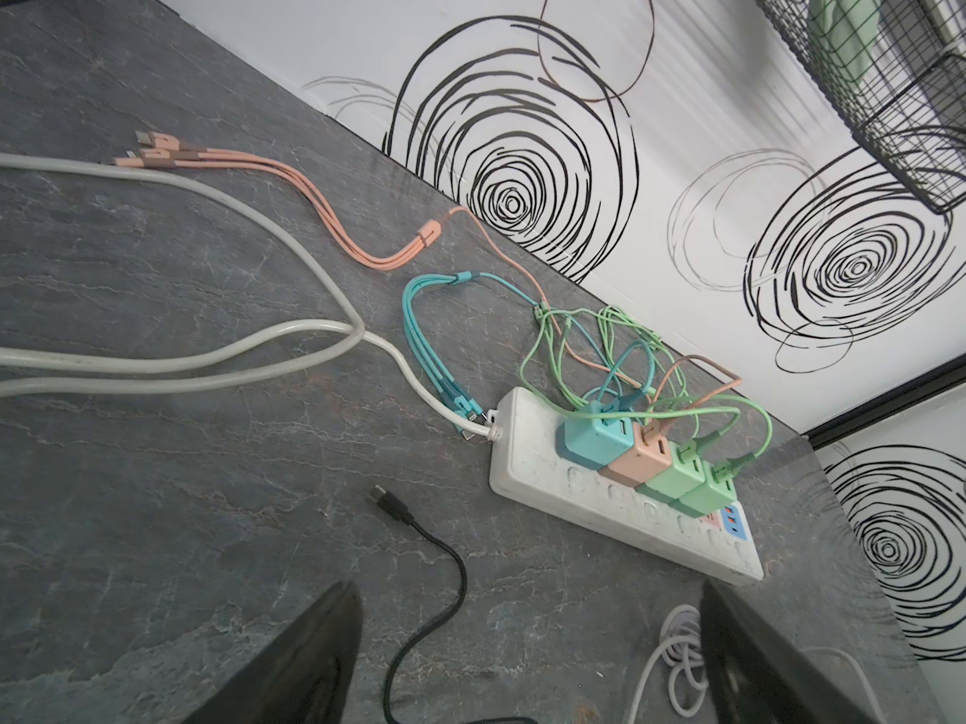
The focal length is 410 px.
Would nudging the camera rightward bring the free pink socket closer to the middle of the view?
yes
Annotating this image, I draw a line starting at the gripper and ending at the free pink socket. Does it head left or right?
right
